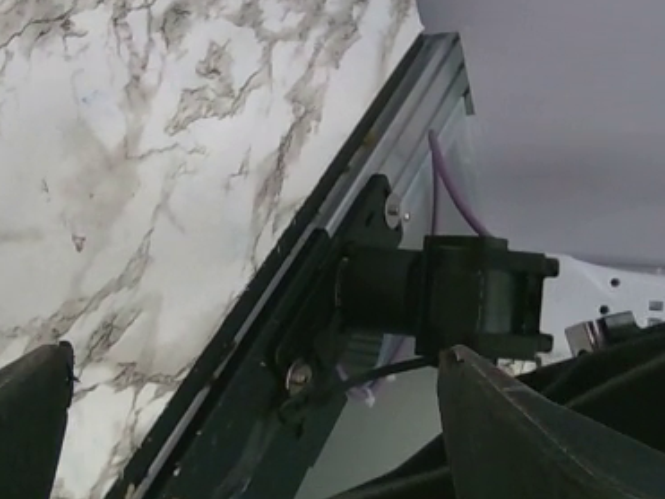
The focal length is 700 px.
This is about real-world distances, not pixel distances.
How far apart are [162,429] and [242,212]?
0.135m

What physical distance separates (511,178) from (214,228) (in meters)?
0.476

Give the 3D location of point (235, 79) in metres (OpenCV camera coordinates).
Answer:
(-0.057, -0.098, 0.409)

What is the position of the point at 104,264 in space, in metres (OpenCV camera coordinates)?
(-0.109, 0.007, 0.329)

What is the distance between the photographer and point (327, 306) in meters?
0.502

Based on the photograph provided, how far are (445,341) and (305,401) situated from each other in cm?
10.9

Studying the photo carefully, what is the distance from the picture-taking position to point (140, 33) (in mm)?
340

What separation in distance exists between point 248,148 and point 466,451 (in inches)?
12.67

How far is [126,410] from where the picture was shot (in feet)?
1.140

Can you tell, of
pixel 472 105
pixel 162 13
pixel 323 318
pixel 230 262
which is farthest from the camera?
pixel 472 105

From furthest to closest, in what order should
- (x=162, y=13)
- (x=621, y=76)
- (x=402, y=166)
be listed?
(x=621, y=76) → (x=402, y=166) → (x=162, y=13)

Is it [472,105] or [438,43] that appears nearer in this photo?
[438,43]

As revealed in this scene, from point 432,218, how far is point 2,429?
60.0cm

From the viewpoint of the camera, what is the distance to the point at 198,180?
385 millimetres

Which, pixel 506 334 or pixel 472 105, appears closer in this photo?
pixel 506 334

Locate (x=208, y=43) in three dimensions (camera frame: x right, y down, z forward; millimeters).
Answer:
(-68, -113, 386)

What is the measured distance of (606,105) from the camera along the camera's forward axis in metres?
0.687

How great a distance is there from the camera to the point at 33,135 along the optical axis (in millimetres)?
290

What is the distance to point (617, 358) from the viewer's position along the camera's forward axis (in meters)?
0.170

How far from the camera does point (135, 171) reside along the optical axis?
1.125 feet

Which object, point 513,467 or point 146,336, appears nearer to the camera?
point 513,467

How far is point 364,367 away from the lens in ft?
1.853

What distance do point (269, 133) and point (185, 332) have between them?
5.46 inches
